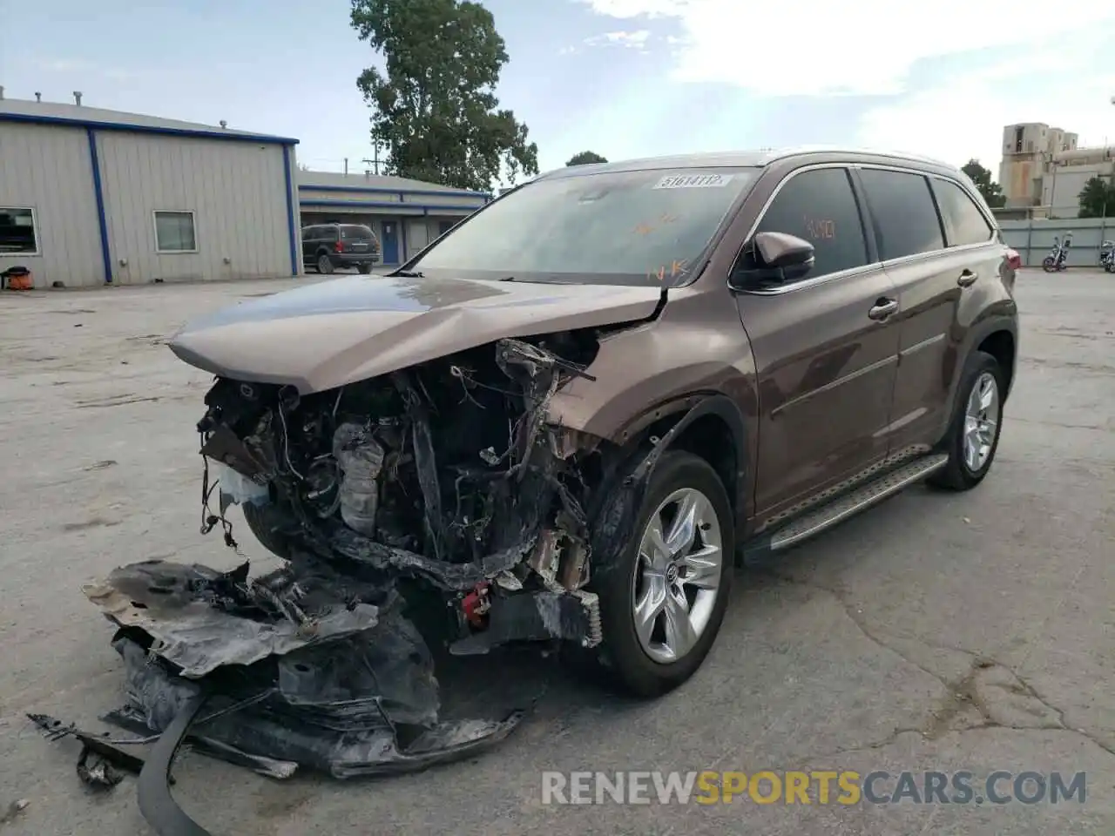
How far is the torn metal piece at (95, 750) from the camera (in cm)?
275.0
